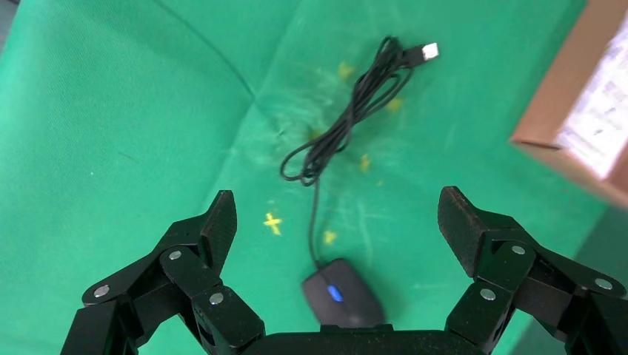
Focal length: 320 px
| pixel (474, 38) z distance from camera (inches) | 11.6 |
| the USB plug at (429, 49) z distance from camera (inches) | 11.0 |
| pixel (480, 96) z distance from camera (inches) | 12.3 |
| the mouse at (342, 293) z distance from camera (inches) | 12.1 |
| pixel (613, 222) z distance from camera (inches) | 15.8 |
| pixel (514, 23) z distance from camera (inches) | 11.9 |
